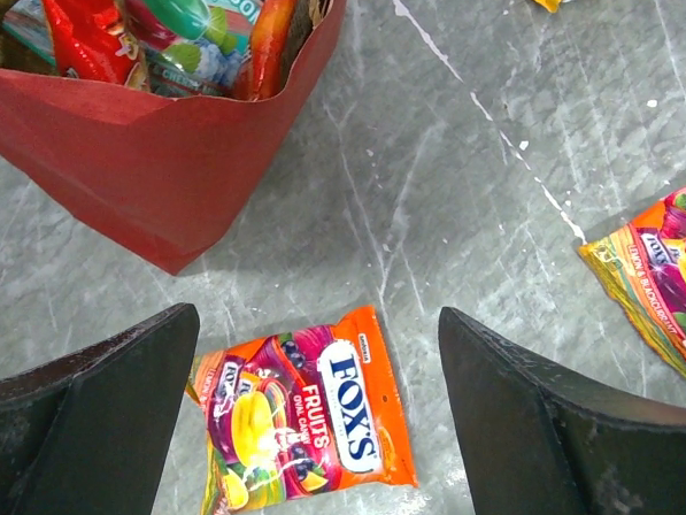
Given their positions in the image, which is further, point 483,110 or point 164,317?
point 483,110

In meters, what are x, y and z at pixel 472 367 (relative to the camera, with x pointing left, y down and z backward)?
(-0.033, 0.028, -0.114)

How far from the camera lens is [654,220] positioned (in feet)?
1.131

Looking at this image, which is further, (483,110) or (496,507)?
(483,110)

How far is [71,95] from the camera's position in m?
0.139

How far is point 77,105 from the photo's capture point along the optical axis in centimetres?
14.2

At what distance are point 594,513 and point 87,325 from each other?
0.406 metres

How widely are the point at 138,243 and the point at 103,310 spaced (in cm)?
8.5

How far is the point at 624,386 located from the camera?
1.154ft

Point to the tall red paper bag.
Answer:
[140, 181]

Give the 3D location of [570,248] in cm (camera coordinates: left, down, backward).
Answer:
(-18.5, -0.7, -36.7)

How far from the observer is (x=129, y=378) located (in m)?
0.101

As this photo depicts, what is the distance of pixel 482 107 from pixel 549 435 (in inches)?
14.19

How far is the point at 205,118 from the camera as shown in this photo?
0.143 metres

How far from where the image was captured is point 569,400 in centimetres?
7.2

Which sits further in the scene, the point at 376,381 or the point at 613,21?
the point at 613,21

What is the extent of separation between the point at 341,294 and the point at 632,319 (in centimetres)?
22.7

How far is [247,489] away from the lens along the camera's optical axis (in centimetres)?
31.6
